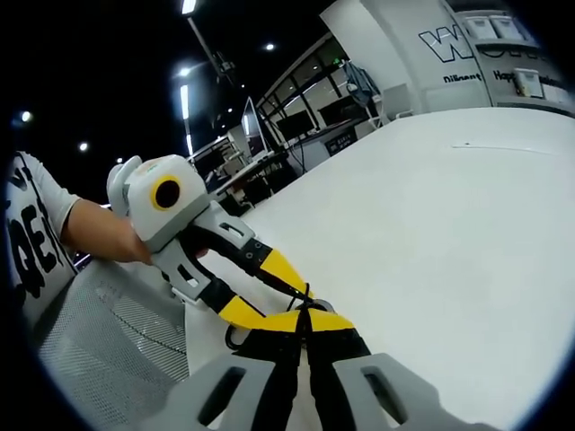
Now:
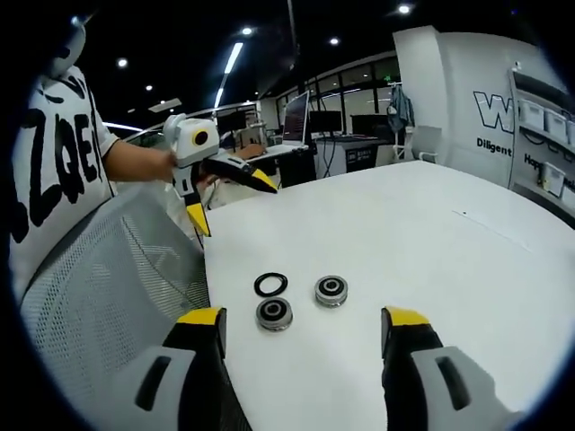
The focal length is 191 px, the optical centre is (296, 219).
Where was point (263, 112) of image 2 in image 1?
[237, 141]
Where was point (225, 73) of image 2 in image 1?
[185, 118]
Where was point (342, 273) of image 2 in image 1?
[331, 286]
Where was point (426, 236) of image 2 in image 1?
[435, 187]
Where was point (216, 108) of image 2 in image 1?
[192, 155]
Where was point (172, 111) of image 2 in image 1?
hidden
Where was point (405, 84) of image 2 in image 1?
[354, 58]
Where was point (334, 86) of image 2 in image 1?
[292, 90]
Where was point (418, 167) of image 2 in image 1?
[398, 124]
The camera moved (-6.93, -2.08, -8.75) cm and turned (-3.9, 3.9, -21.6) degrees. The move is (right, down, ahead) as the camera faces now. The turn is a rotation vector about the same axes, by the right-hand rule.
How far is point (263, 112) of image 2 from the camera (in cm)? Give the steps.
In image 1: (237, 141)
Lens distortion: too large to triangulate
Depth by eye ≈ 465.8 cm
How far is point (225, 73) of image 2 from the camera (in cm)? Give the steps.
In image 1: (185, 118)
Lens distortion: too large to triangulate
Depth by eye ≈ 277.2 cm
